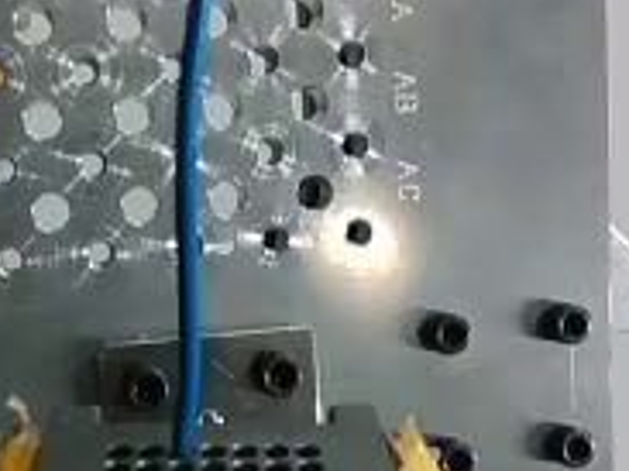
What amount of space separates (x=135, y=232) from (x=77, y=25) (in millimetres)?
46

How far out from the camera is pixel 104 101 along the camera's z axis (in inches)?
8.92

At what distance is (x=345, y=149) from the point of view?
243mm

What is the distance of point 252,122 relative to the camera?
23.5 cm

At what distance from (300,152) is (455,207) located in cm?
3.9

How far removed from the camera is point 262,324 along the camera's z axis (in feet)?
0.781

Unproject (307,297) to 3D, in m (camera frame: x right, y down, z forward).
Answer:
(-0.002, 0.014, 0.240)

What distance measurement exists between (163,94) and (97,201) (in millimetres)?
28

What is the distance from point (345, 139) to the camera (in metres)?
0.242

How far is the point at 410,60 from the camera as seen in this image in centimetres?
24.4

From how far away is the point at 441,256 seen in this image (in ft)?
0.815

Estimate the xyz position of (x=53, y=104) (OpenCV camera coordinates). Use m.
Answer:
(-0.057, -0.029, 0.224)

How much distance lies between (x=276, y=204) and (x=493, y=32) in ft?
0.209

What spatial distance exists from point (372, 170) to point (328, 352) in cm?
4.3

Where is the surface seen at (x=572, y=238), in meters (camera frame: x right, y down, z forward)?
(0.061, 0.001, 0.256)

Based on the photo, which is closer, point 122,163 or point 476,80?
point 122,163

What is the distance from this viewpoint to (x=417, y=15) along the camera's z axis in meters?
0.244

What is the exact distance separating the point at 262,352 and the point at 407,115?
0.209 feet

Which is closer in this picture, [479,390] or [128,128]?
[128,128]

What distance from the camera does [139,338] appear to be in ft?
0.756
